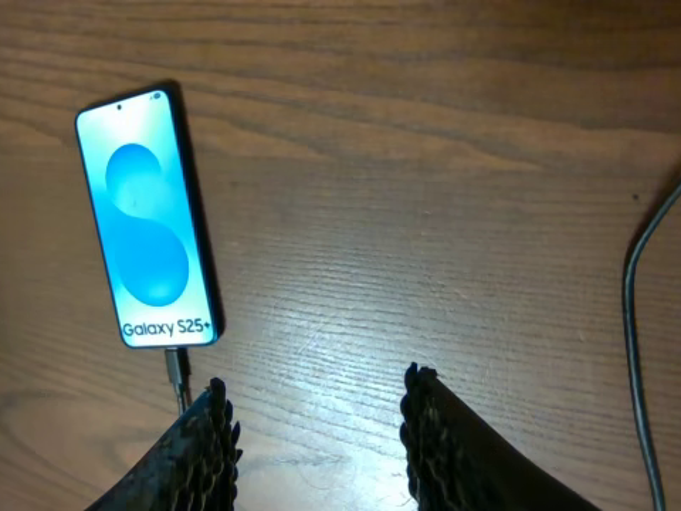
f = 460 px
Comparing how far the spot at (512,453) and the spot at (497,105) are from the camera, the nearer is the spot at (512,453).
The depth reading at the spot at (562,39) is 21.8 cm.
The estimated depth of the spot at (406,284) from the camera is 25.3 cm.
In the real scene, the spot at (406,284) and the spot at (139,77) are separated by 20.0 cm, point to point.
